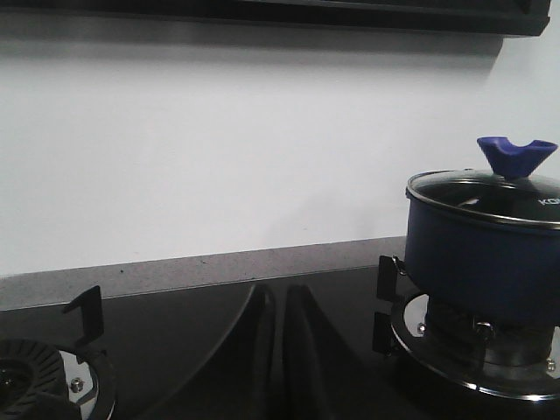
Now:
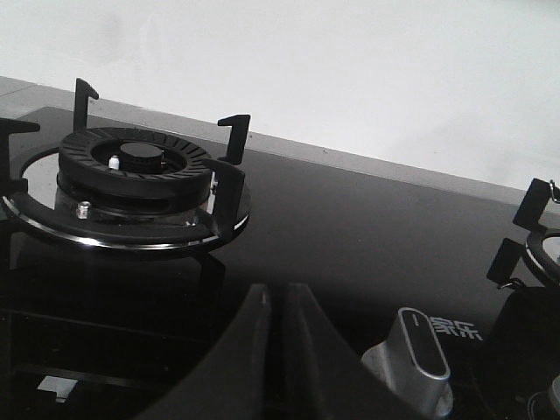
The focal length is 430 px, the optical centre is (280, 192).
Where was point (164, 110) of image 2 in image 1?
[20, 272]
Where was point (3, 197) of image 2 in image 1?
out of view
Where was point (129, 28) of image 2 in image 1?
out of view
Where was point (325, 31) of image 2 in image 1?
[168, 154]
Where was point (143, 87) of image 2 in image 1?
out of view
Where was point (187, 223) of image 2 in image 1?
out of view
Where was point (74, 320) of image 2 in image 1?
out of view
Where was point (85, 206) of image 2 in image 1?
out of view
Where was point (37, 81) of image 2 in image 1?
out of view
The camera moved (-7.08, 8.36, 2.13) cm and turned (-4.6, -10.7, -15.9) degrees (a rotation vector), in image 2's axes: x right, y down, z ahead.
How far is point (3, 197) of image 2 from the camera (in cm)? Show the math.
Same point in image 1: out of view, so can't triangulate
Estimated depth ≈ 27.6 cm
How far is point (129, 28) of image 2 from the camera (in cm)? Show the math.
Same point in image 1: out of view, so can't triangulate
Estimated depth ≈ 53.0 cm
